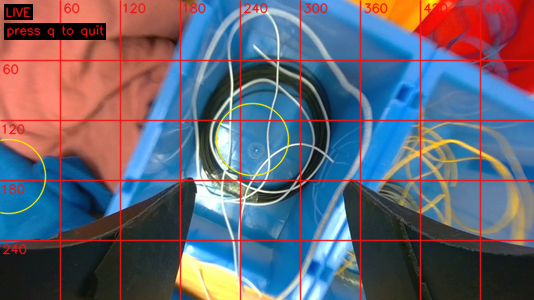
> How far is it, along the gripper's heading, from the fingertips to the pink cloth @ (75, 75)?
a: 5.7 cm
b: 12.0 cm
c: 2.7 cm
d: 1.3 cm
b: 12.0 cm
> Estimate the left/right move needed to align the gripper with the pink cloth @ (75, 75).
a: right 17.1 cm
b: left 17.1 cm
b: left 17.1 cm
